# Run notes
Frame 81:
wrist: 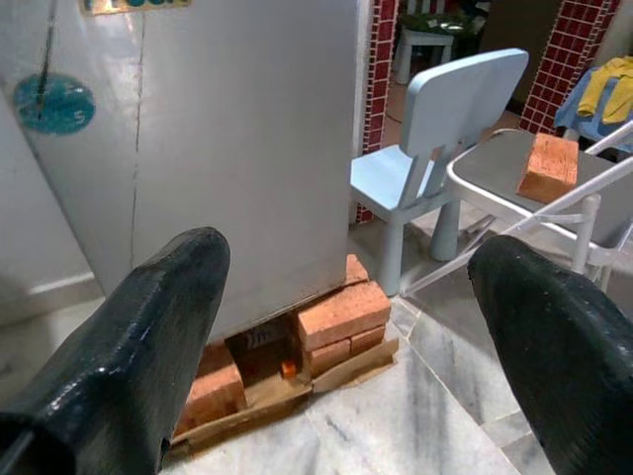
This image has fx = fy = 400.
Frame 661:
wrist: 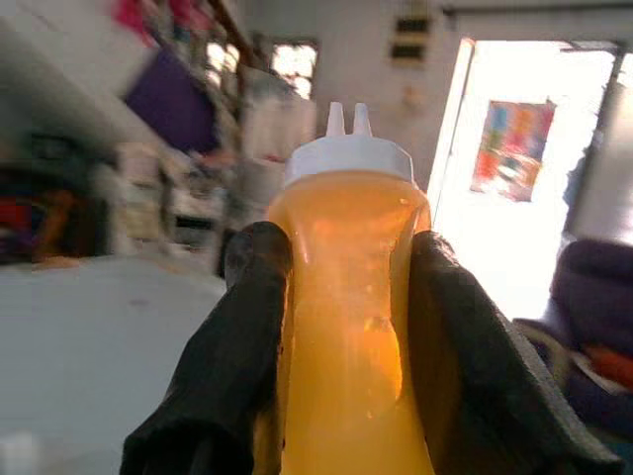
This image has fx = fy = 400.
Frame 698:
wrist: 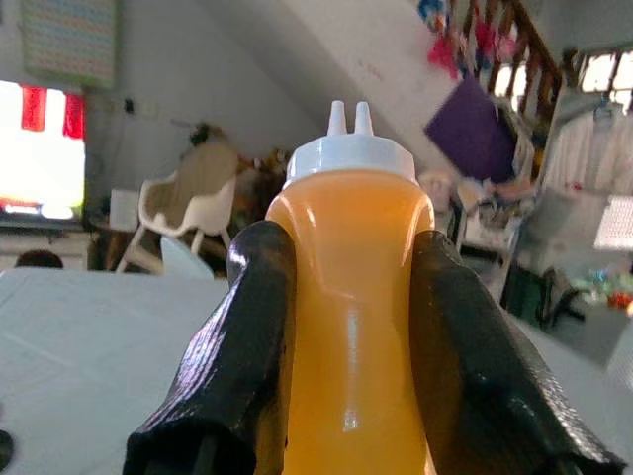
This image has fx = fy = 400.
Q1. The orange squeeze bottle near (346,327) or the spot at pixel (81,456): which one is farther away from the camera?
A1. The spot at pixel (81,456)

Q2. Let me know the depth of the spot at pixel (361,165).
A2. Approx. 100 mm

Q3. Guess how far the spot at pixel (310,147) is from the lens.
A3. Approx. 109 mm

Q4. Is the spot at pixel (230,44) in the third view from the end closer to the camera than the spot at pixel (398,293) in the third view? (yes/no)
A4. No

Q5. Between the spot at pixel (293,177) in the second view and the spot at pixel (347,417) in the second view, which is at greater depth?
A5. The spot at pixel (293,177) in the second view

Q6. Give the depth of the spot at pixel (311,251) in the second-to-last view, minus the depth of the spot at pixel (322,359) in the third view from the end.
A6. -762 mm

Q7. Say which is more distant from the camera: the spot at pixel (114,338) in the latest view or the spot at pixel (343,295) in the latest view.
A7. The spot at pixel (114,338) in the latest view

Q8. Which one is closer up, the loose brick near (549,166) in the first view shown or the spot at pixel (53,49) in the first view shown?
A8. The spot at pixel (53,49) in the first view shown

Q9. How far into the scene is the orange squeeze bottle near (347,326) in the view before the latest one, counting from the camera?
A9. Approx. 82 mm

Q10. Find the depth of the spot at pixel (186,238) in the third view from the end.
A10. Approx. 90 mm

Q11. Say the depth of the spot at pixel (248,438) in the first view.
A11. Approx. 820 mm

